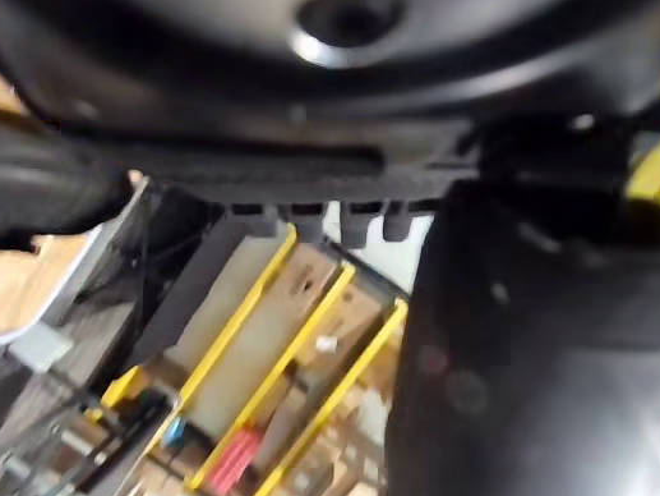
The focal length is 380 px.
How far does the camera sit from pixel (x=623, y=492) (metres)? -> 0.043 metres
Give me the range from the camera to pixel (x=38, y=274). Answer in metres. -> 0.548 metres
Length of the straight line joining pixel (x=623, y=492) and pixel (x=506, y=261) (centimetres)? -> 3.1 centimetres
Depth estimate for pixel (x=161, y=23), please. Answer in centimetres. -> 4.5 centimetres
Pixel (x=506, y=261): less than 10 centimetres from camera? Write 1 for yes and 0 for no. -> 1
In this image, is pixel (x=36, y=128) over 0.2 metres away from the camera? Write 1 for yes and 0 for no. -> 1
